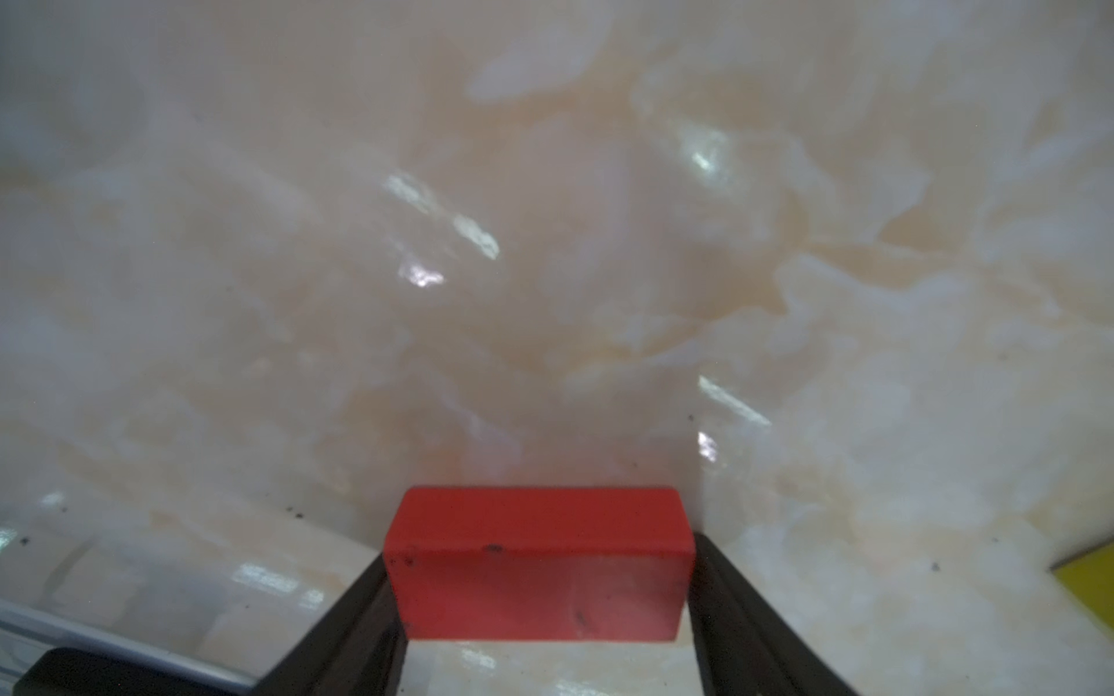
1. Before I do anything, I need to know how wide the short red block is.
I'd say 0.032 meters.
